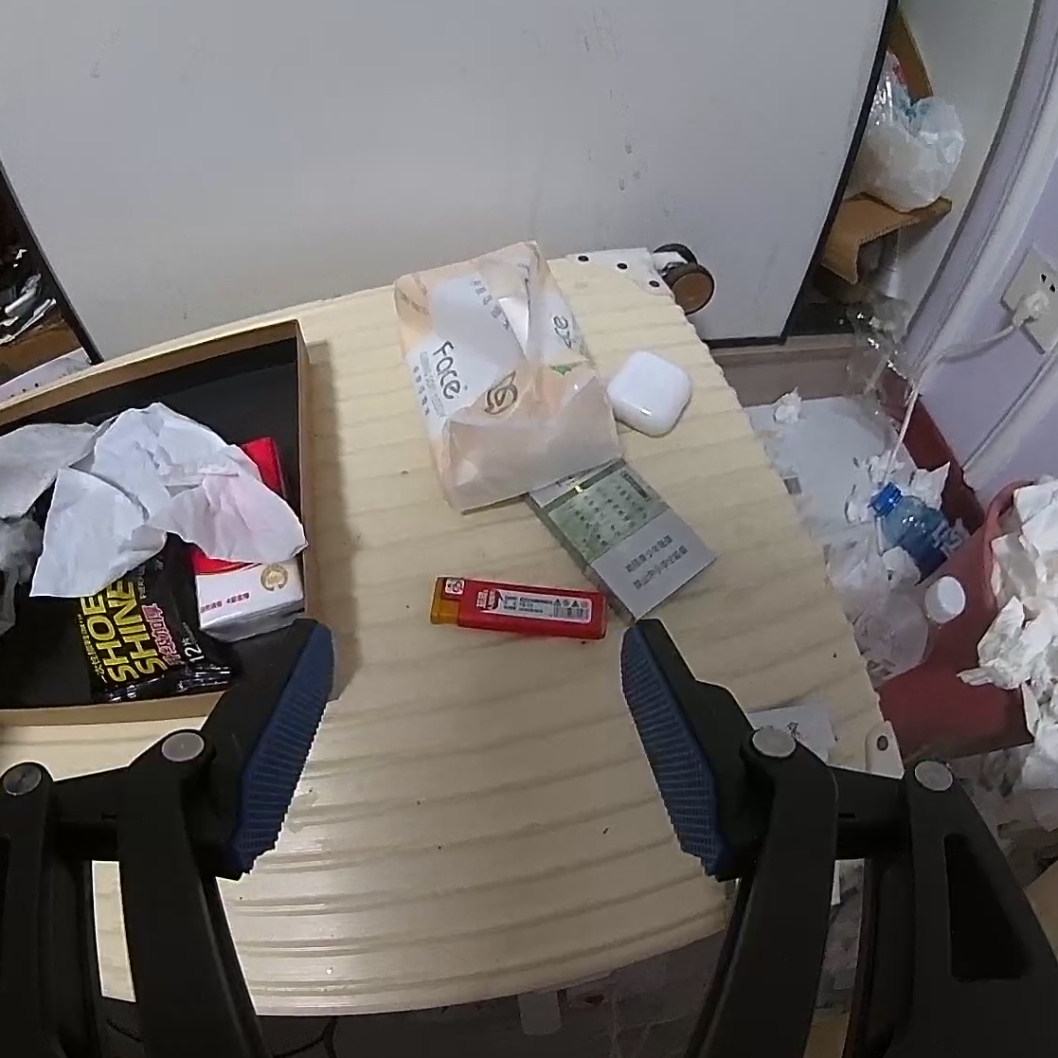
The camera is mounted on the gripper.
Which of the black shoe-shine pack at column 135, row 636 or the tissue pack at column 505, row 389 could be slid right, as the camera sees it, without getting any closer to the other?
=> The tissue pack.
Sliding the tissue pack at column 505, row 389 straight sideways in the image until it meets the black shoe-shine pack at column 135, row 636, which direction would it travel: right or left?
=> Left.
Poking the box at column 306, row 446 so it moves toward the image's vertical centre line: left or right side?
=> Left.
